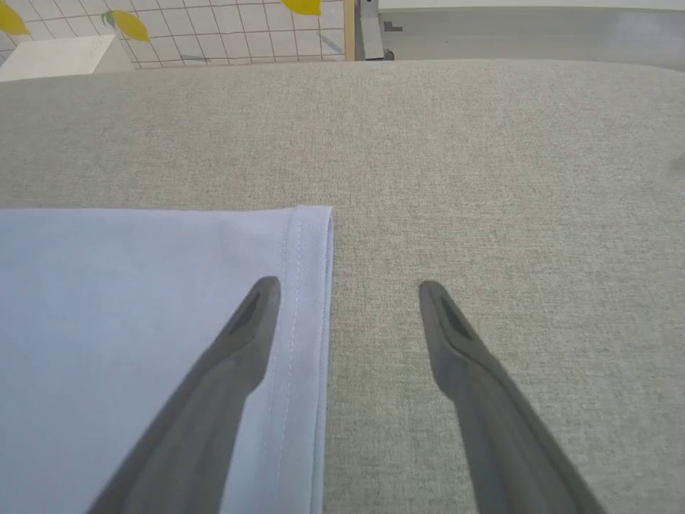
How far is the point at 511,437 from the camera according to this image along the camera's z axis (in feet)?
0.204

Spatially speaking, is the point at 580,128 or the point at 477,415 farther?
the point at 580,128

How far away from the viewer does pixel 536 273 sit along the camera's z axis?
15.7 cm

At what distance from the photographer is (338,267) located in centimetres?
15.9

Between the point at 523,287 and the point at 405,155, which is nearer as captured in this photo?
the point at 523,287

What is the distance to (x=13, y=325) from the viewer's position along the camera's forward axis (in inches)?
5.77

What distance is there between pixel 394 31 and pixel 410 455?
0.980 meters

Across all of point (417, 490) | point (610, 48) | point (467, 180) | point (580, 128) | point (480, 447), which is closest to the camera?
point (480, 447)

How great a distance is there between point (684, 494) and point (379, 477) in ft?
0.351

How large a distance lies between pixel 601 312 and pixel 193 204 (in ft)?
0.639

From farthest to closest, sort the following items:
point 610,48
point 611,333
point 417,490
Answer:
point 610,48, point 611,333, point 417,490

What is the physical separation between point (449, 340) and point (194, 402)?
57 millimetres

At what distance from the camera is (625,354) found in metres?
0.140

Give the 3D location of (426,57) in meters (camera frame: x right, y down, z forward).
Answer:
(0.195, -0.464, 0.815)

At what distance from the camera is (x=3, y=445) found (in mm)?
124

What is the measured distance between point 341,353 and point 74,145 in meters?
0.204

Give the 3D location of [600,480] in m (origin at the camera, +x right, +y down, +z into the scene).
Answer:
(0.089, 0.077, 0.119)

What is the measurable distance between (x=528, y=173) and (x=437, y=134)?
0.178 feet

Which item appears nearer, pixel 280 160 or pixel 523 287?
pixel 523 287

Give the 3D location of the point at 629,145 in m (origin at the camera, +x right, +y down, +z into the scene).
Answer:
(0.166, -0.064, 0.201)

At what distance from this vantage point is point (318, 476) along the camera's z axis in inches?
4.71

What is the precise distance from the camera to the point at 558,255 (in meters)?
0.162

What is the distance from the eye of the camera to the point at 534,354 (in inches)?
5.49
